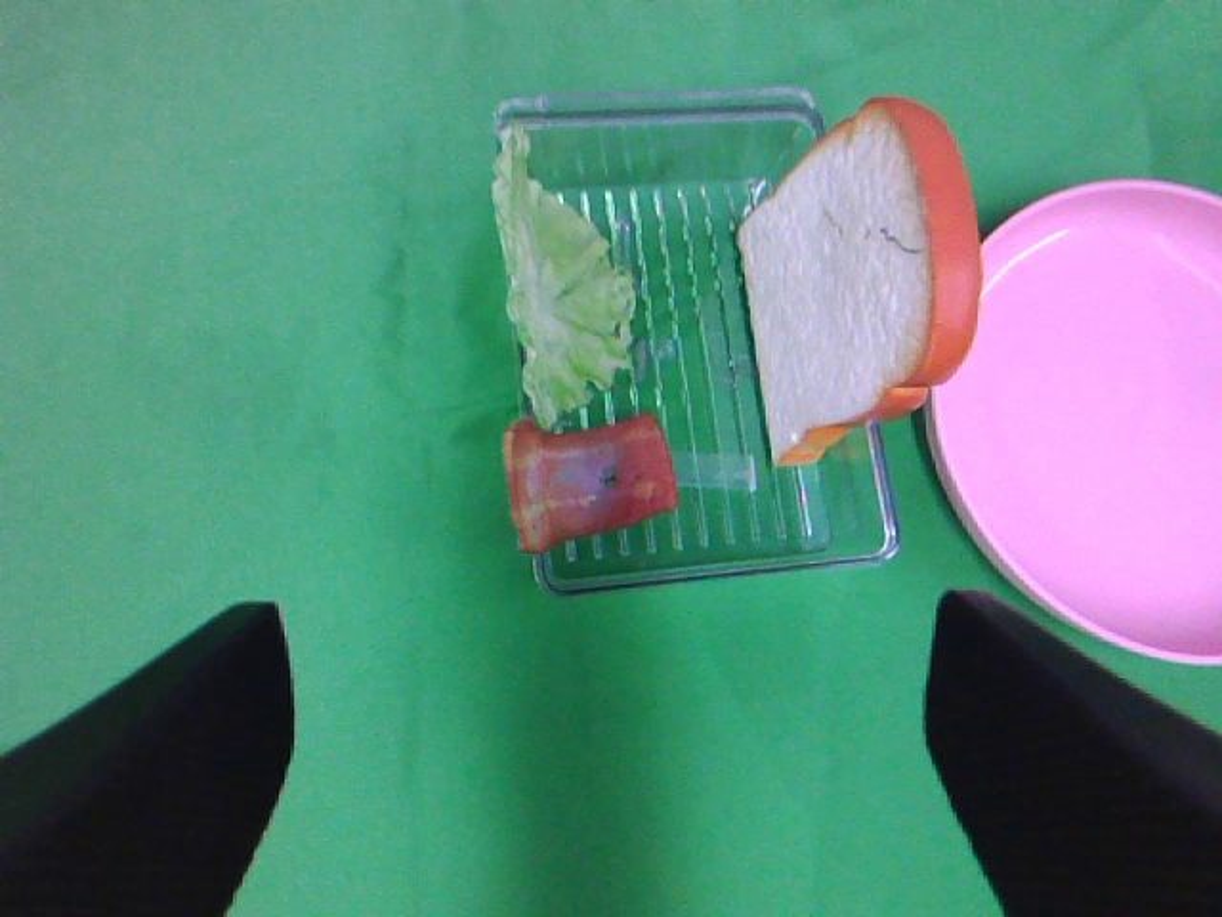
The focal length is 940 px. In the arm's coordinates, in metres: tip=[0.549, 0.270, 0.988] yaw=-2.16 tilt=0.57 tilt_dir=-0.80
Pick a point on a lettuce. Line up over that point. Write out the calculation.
Lettuce: pixel (569, 304)
Going straight down, the gripper lands at: (508, 621)
Gap right in the image ≈ 0.022 m
Gap up in the image ≈ 0.128 m
Image right, in the arm's axes = (cos(yaw), sin(yaw)) = (cos(-2.16), sin(-2.16)) = (-0.556, -0.831)
Image up, in the arm's axes = (-sin(yaw), cos(yaw)) = (0.831, -0.556)
Move = gap right · image right + gap up · image up = 0.022 · (-0.556, -0.831) + 0.128 · (0.831, -0.556) = (0.094, -0.089) m
New position = tip + move = (0.549, 0.270) + (0.094, -0.089) = (0.643, 0.181) m
Distance to move = √(0.094² + (-0.089)²) = 0.129 m
Lined up before moving (within 0.02 m)? 0.129 ≥ 0.02, so no
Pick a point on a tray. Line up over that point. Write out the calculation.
Tray: pixel (669, 170)
Going straight down, the gripper lands at: (508, 621)
Gap right in the image ≈ 0.065 m
Gap up in the image ≈ 0.193 m
Image right, in the arm's axes = (cos(yaw), sin(yaw)) = (cos(-2.16), sin(-2.16)) = (-0.556, -0.831)
Image up, in the arm's axes = (-sin(yaw), cos(yaw)) = (0.831, -0.556)
Move = gap right · image right + gap up · image up = 0.065 · (-0.556, -0.831) + 0.193 · (0.831, -0.556) = (0.124, -0.161) m
New position = tip + move = (0.549, 0.270) + (0.124, -0.161) = (0.673, 0.109) m
Distance to move = √(0.124² + (-0.161)²) = 0.203 m
Lined up before moving (within 0.02 m)? 0.203 ≥ 0.02, so no
